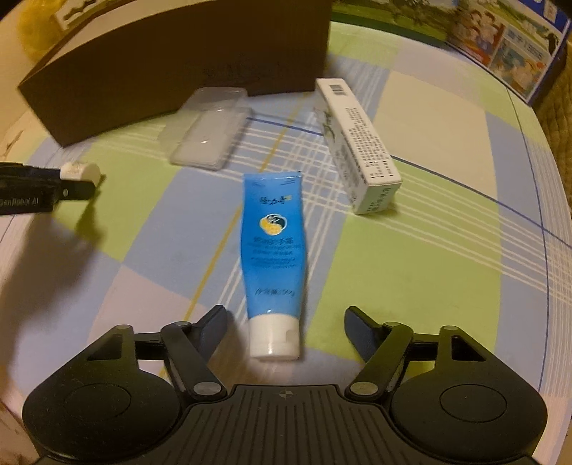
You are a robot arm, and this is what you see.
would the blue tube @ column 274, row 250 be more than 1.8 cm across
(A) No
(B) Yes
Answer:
(B) Yes
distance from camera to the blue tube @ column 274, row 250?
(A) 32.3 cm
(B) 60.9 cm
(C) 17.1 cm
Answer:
(C) 17.1 cm
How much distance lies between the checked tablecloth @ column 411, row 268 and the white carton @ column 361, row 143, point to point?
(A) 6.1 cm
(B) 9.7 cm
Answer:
(B) 9.7 cm
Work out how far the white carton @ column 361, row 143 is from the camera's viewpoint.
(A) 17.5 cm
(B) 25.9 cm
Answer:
(A) 17.5 cm
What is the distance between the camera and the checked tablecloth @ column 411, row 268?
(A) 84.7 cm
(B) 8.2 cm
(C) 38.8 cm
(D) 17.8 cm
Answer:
(D) 17.8 cm
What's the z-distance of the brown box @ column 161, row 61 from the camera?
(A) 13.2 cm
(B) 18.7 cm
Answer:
(B) 18.7 cm
